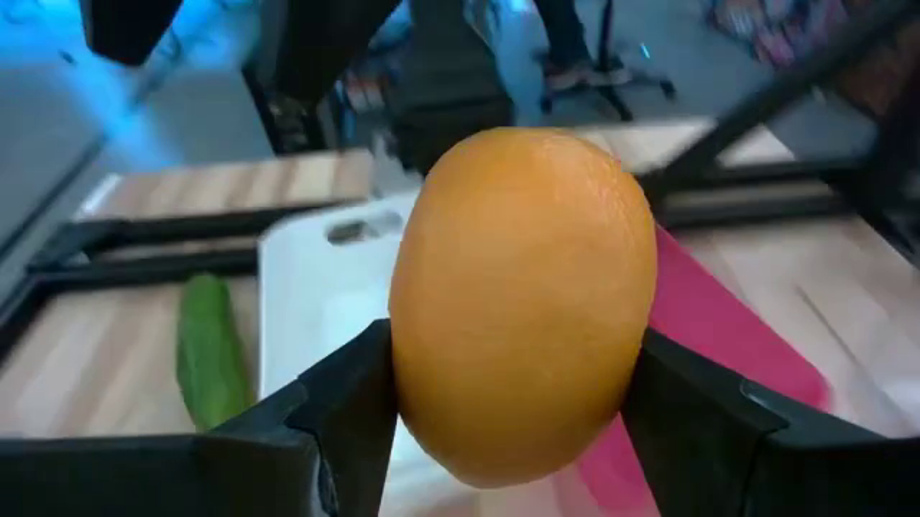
How far from the camera would you say the orange-yellow fruit at [522, 292] is?
(a) 0.078 meters
(b) 0.042 meters
(c) 0.012 meters
(d) 0.022 meters
=> (a)
narrower than 0.03 meters, the orange-yellow fruit at [522, 292]?
(a) No
(b) Yes
=> (a)
Give me the longest visible dimension of the orange-yellow fruit at [522, 292].
(a) 0.039 meters
(b) 0.071 meters
(c) 0.130 meters
(d) 0.022 meters
=> (b)
